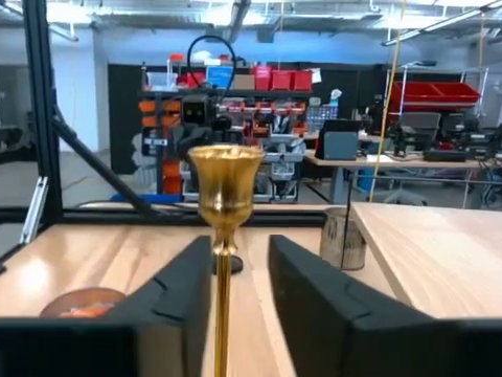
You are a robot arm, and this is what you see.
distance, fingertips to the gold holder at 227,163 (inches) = 1.1
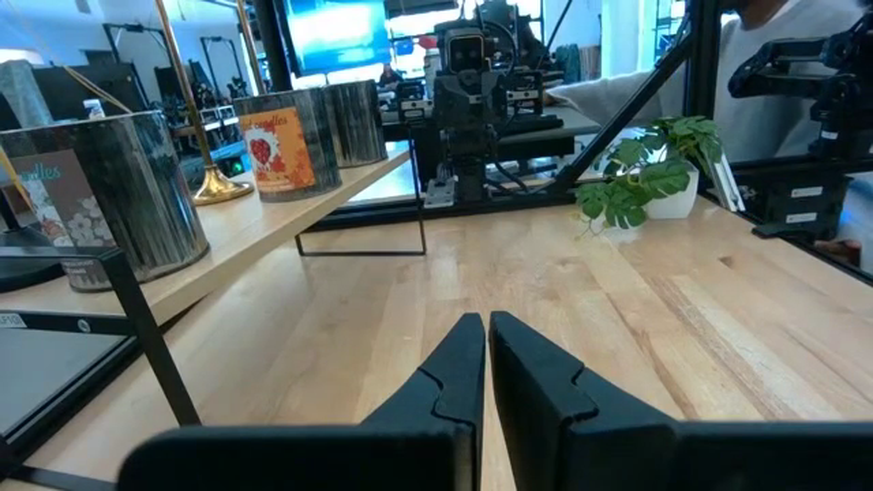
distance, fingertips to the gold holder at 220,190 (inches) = 15.7
